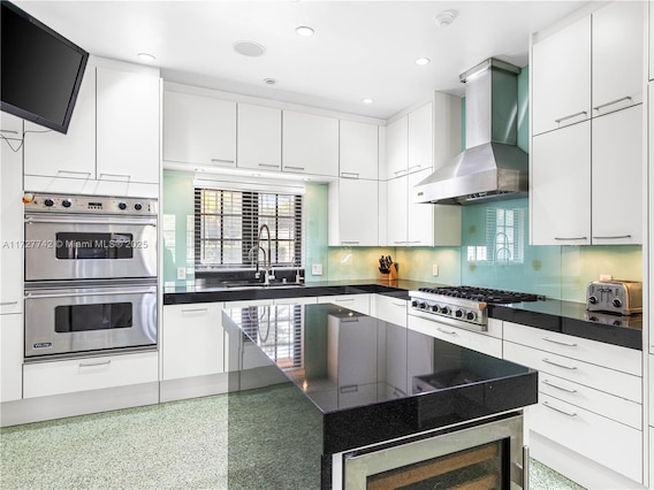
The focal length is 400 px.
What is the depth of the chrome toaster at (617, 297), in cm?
217.4
